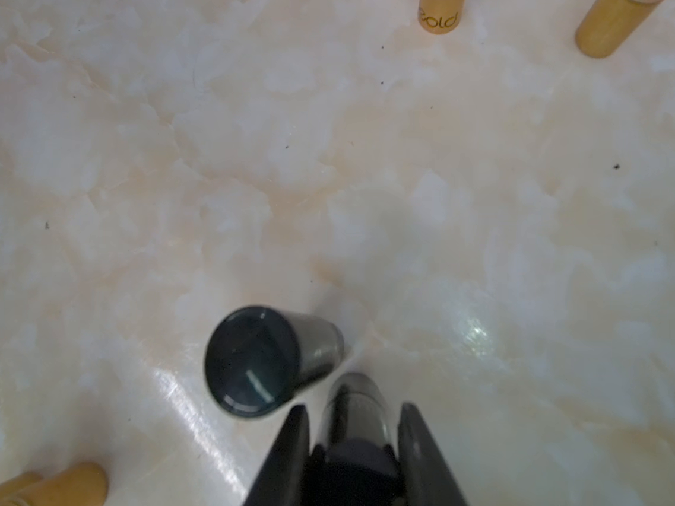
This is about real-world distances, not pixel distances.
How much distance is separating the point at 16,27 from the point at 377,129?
0.19m

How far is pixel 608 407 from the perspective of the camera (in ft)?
0.47

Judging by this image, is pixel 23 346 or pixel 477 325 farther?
pixel 23 346

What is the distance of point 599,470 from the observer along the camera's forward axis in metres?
0.14

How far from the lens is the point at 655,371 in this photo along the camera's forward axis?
141 millimetres

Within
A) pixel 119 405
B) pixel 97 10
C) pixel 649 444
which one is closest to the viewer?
pixel 649 444

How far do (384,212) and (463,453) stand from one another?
3.36 inches

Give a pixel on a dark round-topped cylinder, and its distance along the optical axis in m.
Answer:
(254,357), 0.080 m

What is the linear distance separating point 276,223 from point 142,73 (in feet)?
0.31

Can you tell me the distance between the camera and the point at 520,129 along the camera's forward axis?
0.513 feet

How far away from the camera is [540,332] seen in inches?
5.80

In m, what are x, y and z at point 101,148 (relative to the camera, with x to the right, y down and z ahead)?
(-0.105, -0.044, 0.178)

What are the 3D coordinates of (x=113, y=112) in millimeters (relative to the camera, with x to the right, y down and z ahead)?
(-101, -60, 179)

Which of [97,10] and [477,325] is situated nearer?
[477,325]

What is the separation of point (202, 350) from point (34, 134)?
124 millimetres

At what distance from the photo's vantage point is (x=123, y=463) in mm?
161

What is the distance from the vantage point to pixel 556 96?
0.16 meters

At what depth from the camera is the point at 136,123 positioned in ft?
0.58

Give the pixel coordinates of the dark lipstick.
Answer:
[357,400]
